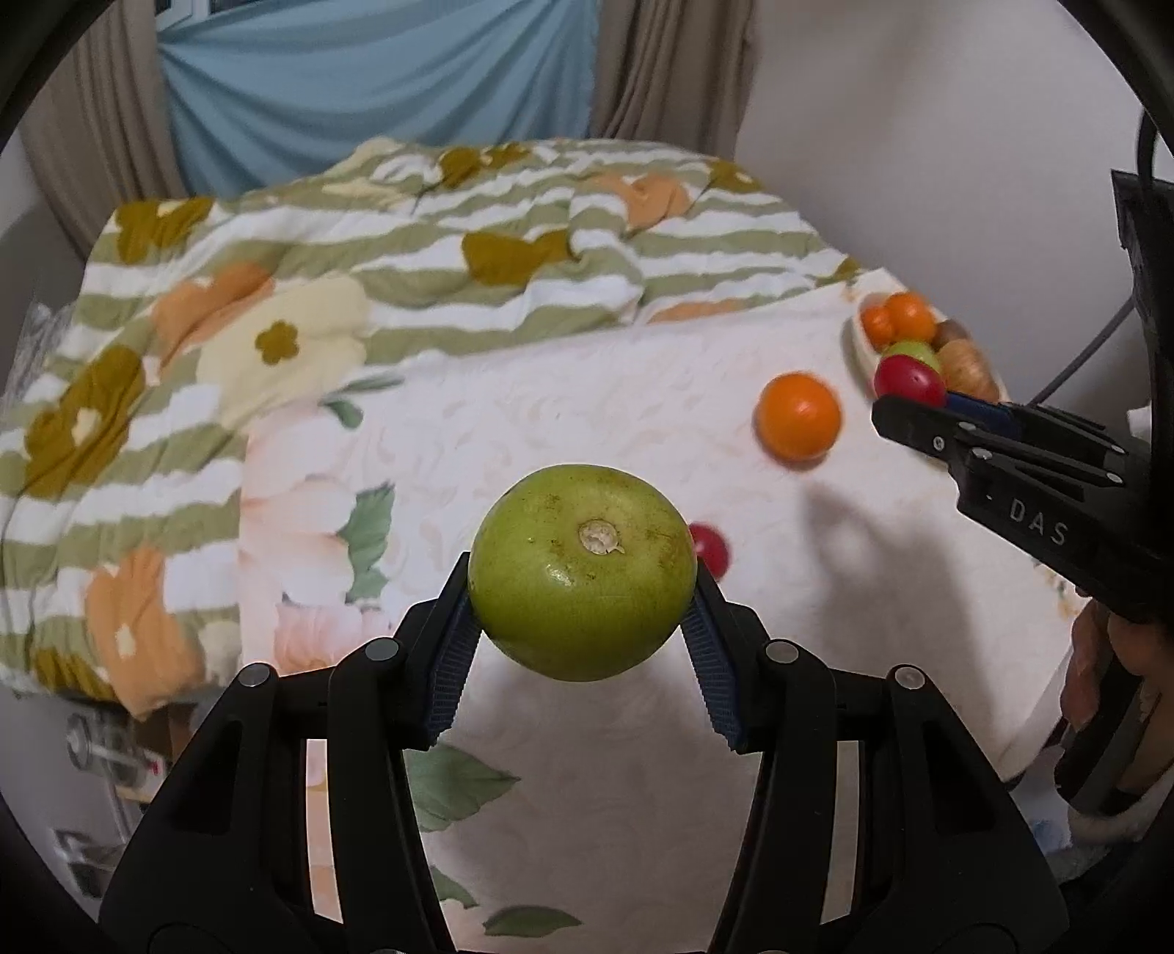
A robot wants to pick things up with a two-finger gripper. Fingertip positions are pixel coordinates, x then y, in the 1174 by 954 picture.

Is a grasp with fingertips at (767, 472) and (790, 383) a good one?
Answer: Yes

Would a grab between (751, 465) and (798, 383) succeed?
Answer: Yes

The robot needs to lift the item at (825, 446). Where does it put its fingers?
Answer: [[743, 391], [837, 463]]

